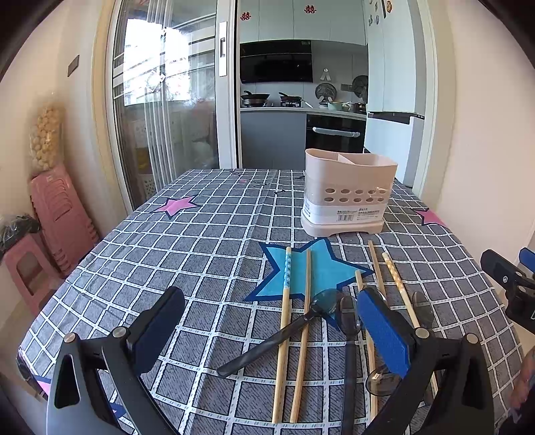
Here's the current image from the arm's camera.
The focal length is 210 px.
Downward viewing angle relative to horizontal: 29°
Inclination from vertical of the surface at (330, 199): 2°
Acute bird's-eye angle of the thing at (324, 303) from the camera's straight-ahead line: 48°
